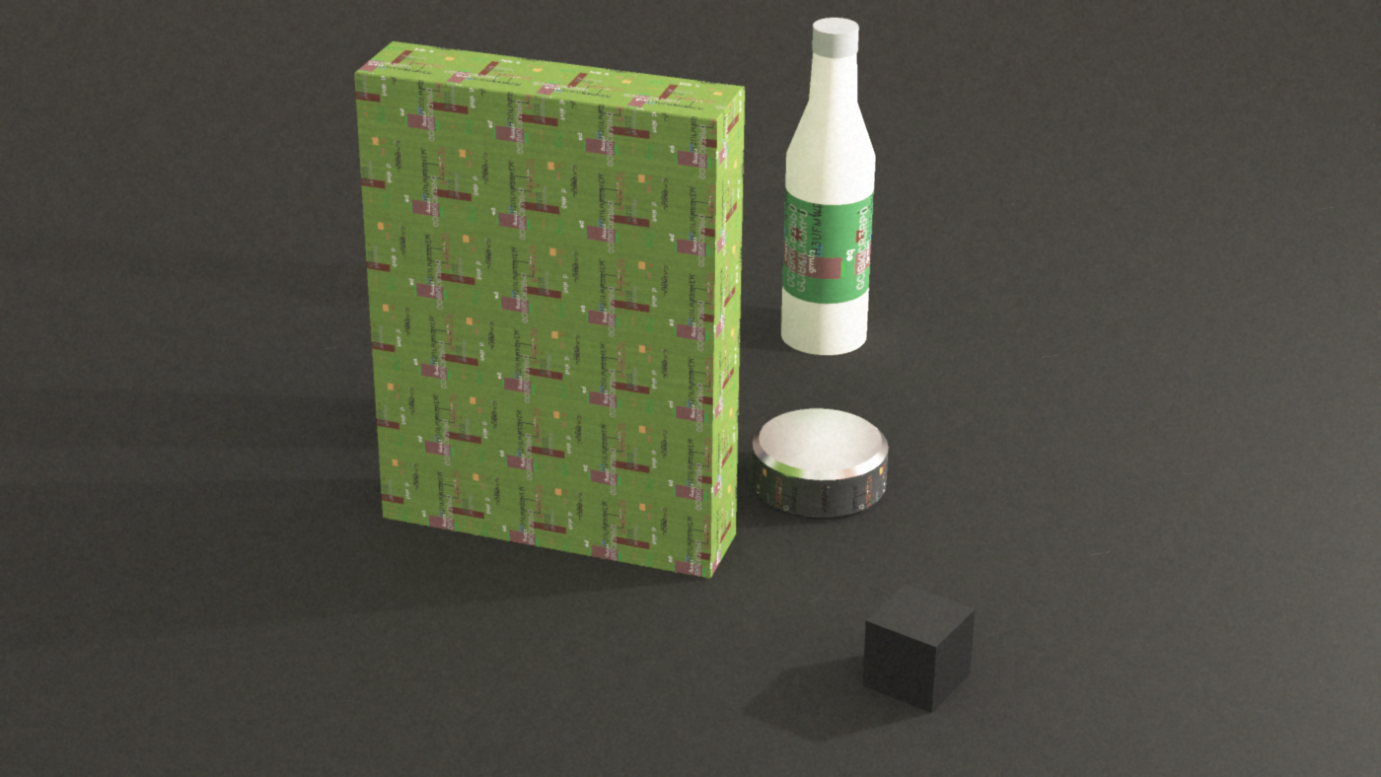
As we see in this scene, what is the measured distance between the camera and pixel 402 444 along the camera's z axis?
1.45m

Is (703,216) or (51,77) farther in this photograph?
(51,77)

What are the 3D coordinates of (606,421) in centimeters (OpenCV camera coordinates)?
(-4.9, 1.9, 139.5)

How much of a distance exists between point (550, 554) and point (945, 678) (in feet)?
0.88

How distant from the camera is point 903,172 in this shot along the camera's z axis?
194.4 cm

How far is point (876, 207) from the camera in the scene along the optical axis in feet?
6.18

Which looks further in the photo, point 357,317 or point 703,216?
point 357,317

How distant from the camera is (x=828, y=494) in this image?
57.88 inches

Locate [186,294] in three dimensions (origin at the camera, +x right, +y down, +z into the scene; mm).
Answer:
(-366, -68, 1744)

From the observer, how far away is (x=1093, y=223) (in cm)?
186.2

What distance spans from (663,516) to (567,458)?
66 mm

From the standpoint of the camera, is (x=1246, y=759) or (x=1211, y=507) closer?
(x=1246, y=759)

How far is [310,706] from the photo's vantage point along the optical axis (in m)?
1.31

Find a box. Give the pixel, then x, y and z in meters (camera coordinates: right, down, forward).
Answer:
[554, 302], at (-0.077, -0.049, 1.367)

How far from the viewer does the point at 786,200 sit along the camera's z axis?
1639mm

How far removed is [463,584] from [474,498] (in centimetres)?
5.9

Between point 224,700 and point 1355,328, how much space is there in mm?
857

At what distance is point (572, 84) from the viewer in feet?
4.34
